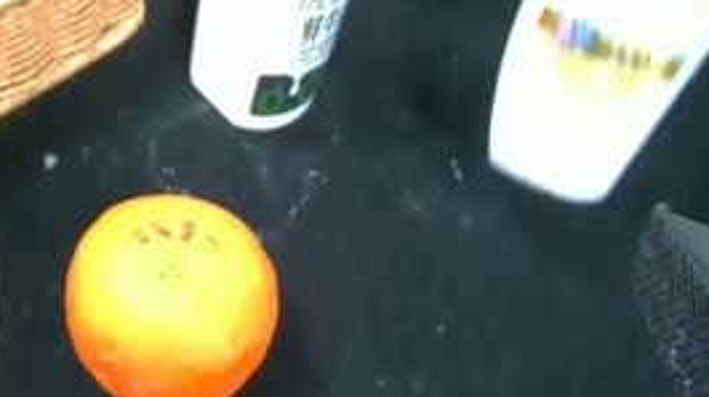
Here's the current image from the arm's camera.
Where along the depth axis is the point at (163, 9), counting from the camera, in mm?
approximately 408 mm
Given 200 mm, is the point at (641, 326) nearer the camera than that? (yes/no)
no
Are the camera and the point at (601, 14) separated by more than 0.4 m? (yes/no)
no
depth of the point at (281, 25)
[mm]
approximately 331 mm
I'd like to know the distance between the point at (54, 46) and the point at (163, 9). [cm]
approximately 7.0 cm
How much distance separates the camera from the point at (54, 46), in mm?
approximately 352 mm
